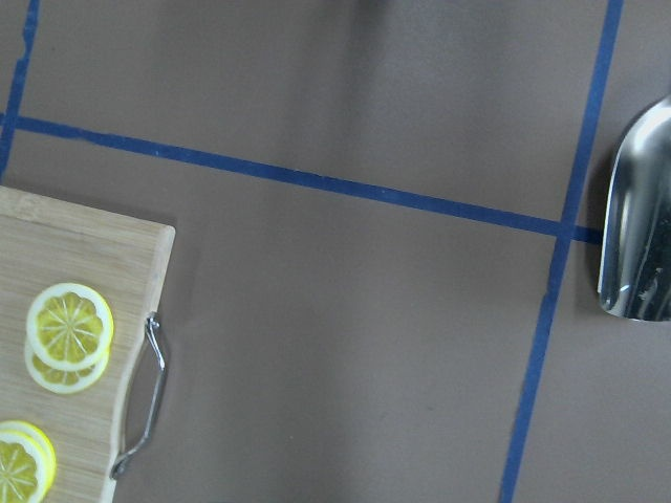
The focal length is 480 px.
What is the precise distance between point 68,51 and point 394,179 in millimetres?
253

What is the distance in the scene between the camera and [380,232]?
0.336m

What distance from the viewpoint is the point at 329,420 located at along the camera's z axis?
13.31 inches

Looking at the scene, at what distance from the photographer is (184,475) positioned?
1.126ft

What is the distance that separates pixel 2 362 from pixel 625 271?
423mm

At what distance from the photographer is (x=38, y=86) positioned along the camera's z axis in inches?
13.80

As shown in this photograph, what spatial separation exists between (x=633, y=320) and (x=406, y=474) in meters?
0.187

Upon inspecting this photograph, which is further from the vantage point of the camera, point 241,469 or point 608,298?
point 241,469

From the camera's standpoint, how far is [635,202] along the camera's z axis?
12.08 inches

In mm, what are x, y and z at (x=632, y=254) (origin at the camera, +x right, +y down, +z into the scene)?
(190, 3, 312)

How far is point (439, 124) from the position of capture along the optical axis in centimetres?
33.4

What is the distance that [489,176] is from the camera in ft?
1.088

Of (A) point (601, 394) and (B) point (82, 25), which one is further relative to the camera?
(B) point (82, 25)

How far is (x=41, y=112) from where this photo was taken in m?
0.350

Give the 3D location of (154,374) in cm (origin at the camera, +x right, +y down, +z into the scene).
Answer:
(-12.9, 8.8, 34.3)

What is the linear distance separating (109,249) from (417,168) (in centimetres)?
21.8

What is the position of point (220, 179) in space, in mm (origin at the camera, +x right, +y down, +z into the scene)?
(-82, -50, 343)

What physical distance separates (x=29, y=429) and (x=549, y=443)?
1.164 feet

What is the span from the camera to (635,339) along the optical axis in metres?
0.326

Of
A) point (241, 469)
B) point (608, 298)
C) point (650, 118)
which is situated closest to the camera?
point (650, 118)

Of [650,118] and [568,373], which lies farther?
[568,373]

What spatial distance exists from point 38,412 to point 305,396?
184 millimetres

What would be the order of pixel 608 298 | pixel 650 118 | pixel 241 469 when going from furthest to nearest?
pixel 241 469, pixel 608 298, pixel 650 118
